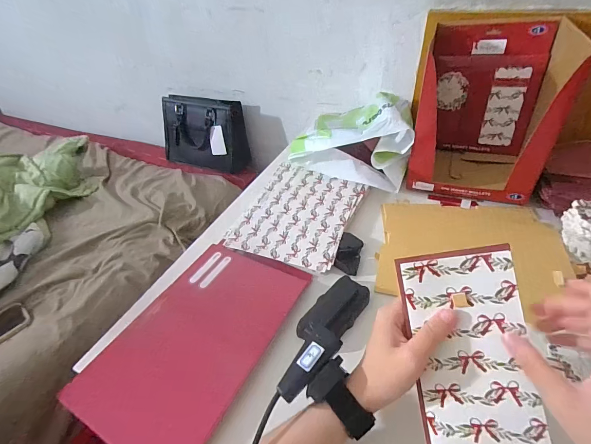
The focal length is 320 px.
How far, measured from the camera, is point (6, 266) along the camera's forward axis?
0.658 metres

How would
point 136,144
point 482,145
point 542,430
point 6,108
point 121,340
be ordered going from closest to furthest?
point 542,430 → point 121,340 → point 482,145 → point 136,144 → point 6,108

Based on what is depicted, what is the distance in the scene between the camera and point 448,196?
1.909ft

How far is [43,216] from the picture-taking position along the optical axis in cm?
79.3

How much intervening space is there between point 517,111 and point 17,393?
98.6 cm

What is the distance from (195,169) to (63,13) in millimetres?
821

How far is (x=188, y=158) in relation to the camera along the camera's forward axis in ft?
3.303

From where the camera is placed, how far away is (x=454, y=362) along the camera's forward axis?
0.879 ft

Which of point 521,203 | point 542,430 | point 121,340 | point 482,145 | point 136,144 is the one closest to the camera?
point 542,430

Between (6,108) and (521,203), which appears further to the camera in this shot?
(6,108)

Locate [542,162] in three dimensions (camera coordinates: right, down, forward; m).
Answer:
(0.384, -0.093, 0.491)

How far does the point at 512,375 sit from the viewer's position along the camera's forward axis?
252mm

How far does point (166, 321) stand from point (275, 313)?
14.4 cm

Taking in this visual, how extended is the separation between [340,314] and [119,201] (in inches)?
27.14

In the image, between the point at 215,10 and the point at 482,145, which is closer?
the point at 482,145

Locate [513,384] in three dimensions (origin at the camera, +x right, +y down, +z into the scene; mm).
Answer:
(172, 128, 251)

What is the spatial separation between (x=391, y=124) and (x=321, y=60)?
36.4cm

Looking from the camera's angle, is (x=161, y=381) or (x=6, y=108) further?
(x=6, y=108)

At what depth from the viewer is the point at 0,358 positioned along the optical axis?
517 millimetres

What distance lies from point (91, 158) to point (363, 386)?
1066mm

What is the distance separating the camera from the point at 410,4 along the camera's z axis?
64.6 centimetres

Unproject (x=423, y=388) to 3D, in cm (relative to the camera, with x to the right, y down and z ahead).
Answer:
(11.1, 14.4, 27.6)

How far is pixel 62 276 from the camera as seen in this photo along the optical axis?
0.659 metres
